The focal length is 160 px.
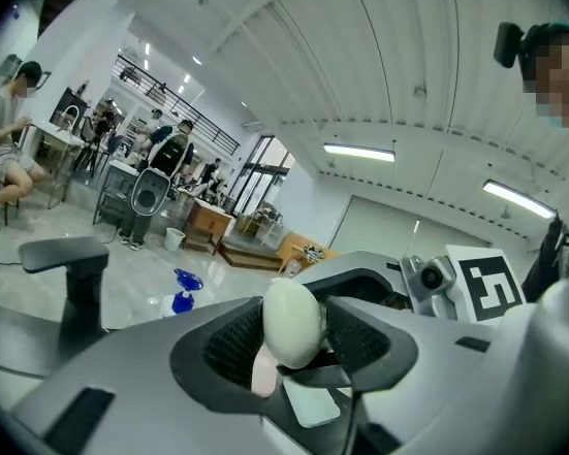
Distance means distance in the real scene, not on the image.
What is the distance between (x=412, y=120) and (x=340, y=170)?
2.391 metres

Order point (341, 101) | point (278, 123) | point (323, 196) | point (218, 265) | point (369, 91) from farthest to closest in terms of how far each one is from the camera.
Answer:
point (323, 196) → point (278, 123) → point (218, 265) → point (341, 101) → point (369, 91)

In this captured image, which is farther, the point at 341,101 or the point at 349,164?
the point at 349,164

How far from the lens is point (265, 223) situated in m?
4.684

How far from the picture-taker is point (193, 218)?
2.228 m

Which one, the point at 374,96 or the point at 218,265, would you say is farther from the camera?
the point at 218,265

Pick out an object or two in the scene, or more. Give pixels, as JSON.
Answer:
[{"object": "soap", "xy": [292, 320]}]

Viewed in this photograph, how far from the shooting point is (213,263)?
7.685 feet

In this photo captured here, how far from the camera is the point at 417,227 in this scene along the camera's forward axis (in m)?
2.777

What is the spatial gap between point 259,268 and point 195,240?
136.3cm

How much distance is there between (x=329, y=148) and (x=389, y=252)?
100.96 inches

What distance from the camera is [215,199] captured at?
6.209 m

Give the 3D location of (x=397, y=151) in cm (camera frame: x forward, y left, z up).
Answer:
(195.6, -177.2, 120.6)

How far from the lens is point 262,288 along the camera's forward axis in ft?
8.018

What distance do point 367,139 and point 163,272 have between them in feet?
10.994

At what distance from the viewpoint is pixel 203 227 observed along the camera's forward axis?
7.568ft

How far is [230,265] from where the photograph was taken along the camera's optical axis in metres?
2.620

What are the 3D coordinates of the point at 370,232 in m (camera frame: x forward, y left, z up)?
(3.383, -2.021, -0.136)
